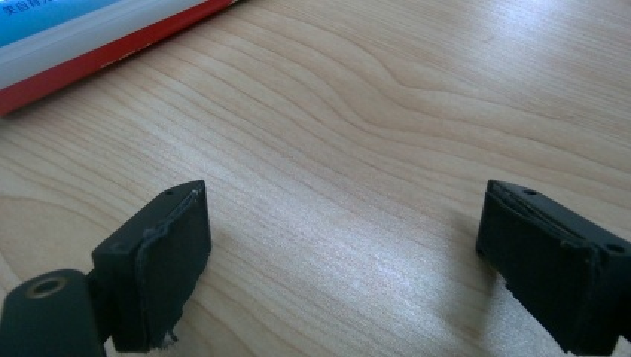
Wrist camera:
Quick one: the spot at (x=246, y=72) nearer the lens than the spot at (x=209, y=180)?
nope
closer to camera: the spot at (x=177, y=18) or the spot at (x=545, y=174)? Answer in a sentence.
Of the spot at (x=545, y=174) and the spot at (x=177, y=18), the one nearer the lens is the spot at (x=545, y=174).
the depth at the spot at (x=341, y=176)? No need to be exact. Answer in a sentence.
Seen from the camera, the spot at (x=341, y=176) lies at a depth of 11 cm.
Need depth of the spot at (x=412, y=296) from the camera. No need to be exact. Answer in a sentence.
In this image, the depth of the spot at (x=412, y=296) is roughly 10 cm.
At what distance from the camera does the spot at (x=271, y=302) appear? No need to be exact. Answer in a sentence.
The spot at (x=271, y=302) lies at roughly 10 cm from the camera.
